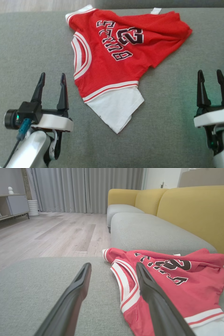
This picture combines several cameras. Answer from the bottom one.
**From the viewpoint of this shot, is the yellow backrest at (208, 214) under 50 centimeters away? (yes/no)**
no

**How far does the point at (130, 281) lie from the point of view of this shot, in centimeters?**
I'd estimate 24.1 centimeters.

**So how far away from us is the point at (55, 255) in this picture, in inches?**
It's roughly 44.2 inches from the lens.

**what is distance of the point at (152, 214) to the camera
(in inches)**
Approximately 63.9 inches.

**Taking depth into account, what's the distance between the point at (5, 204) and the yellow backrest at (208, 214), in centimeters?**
Estimated: 274.6 centimeters.

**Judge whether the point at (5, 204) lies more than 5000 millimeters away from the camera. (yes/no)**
no

